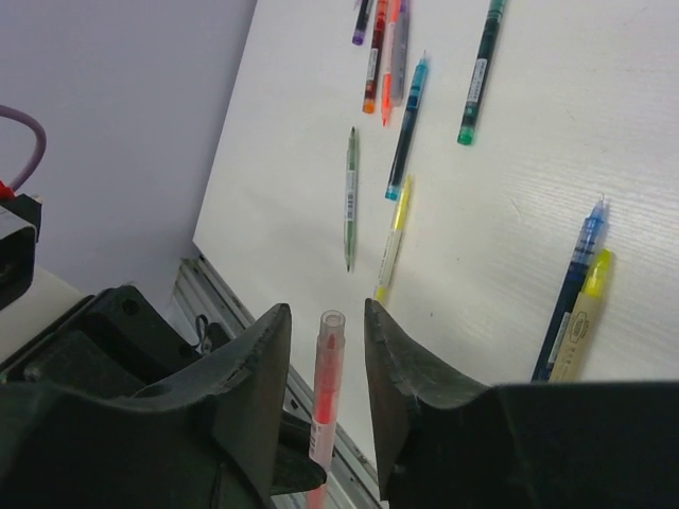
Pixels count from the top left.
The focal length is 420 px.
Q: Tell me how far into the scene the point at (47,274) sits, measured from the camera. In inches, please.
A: 7.5 in
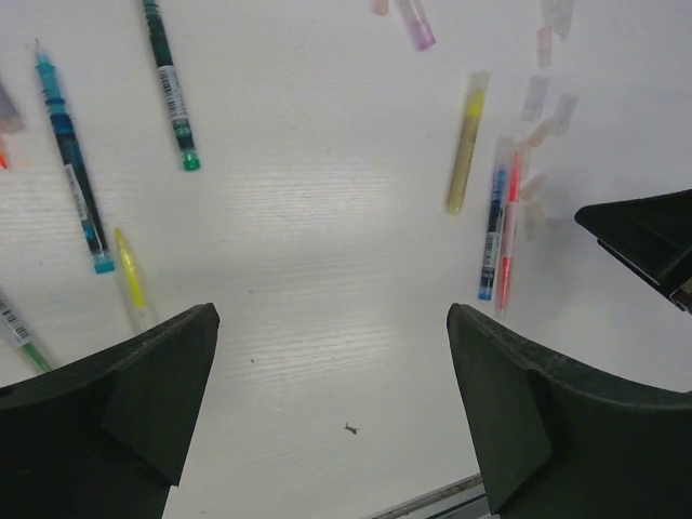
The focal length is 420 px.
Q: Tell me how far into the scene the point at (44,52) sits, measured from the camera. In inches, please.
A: 8.6 in
